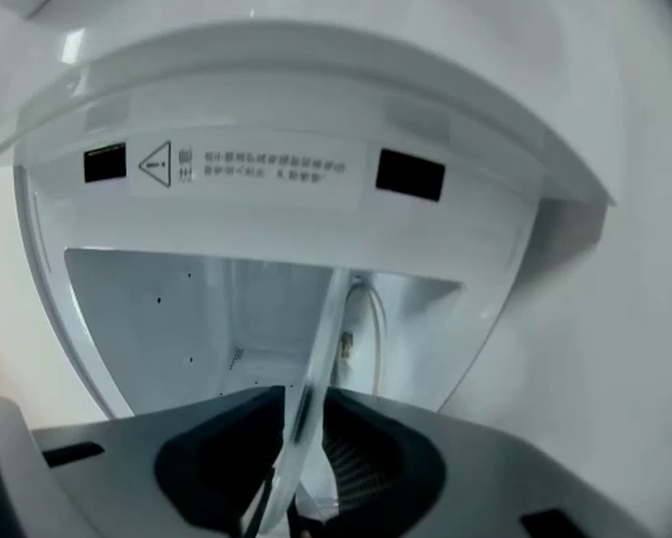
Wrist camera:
Q: What is the range offset of the spot at pixel (383,392) behind the spot at pixel (360,257) in centimetres?
A: Approximately 8.4 cm.
